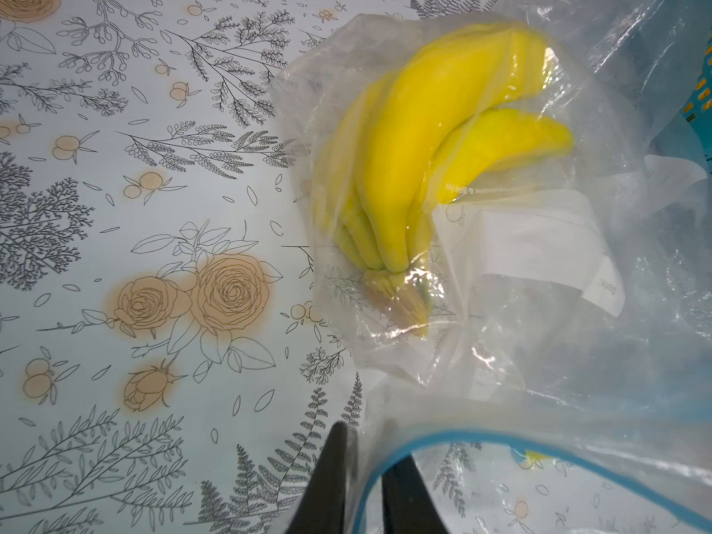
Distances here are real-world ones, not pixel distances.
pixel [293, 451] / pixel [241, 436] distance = 2.7 cm
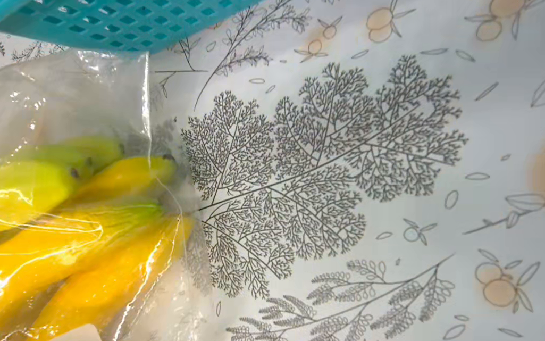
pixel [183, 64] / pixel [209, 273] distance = 11.9 cm
